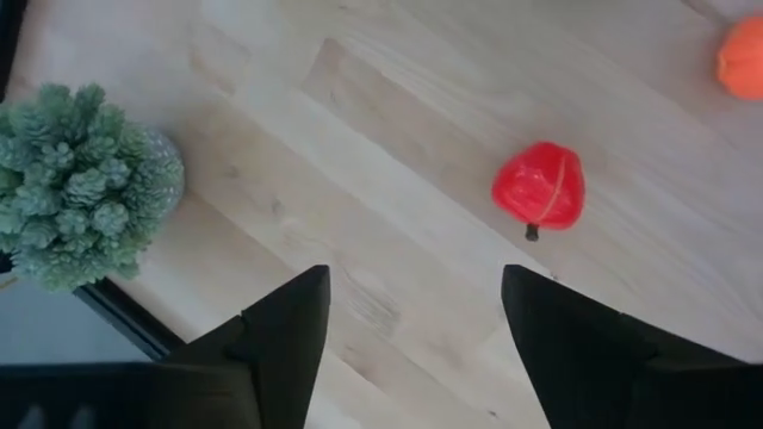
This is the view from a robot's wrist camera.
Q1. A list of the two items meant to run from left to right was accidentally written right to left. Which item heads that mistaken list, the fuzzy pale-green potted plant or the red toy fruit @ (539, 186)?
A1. The red toy fruit.

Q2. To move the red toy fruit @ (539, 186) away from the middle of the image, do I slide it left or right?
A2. Right.

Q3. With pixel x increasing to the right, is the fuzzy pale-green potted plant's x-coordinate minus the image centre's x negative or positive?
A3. Negative.

